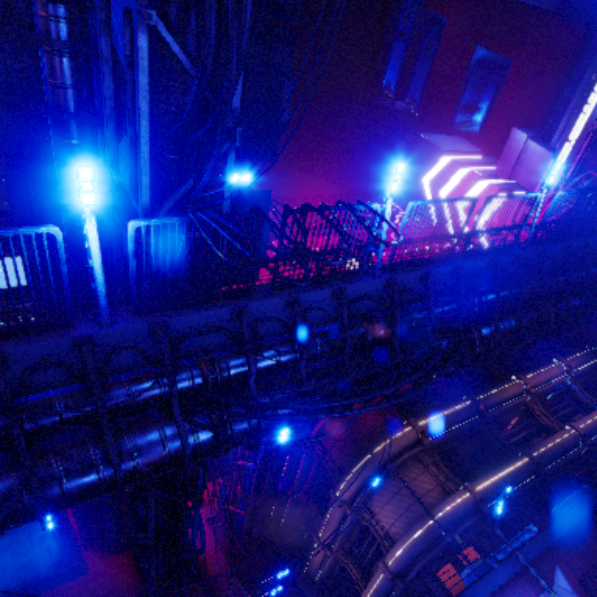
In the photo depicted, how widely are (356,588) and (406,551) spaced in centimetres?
883

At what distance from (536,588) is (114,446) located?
13.9 m

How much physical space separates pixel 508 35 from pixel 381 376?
50.0 m

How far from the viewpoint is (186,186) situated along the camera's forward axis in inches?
472

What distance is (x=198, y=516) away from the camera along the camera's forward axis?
17.1 metres

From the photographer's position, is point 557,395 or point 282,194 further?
point 282,194

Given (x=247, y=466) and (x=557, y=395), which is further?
(x=557, y=395)

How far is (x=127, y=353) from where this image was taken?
38.3ft

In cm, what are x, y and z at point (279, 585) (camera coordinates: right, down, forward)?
(-126, 1939, 3155)

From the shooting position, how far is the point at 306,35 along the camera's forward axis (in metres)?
70.9

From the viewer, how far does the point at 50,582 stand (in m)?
25.0

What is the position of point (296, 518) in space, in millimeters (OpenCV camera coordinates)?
(-73, 15732, 33880)

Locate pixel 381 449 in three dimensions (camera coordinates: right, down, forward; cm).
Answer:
(445, 812, 2538)

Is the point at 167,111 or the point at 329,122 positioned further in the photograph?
the point at 329,122

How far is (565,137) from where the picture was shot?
39212 millimetres

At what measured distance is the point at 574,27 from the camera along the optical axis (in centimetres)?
4576

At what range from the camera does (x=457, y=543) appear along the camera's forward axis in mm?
16448

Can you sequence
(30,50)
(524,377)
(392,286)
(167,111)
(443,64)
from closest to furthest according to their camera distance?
(167,111) < (30,50) < (392,286) < (524,377) < (443,64)

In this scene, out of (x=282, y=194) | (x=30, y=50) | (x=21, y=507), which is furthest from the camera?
(x=282, y=194)

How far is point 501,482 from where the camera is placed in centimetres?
2402

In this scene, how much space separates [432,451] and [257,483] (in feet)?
34.4

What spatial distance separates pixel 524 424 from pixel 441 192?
26.0 meters

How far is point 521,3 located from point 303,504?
49928mm
